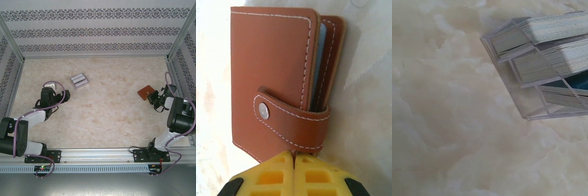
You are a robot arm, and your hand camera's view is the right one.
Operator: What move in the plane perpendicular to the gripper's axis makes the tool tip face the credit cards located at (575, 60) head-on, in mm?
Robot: 65 mm to the right, 29 mm up.
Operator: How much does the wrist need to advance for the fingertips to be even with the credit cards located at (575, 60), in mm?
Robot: Approximately 96 mm.
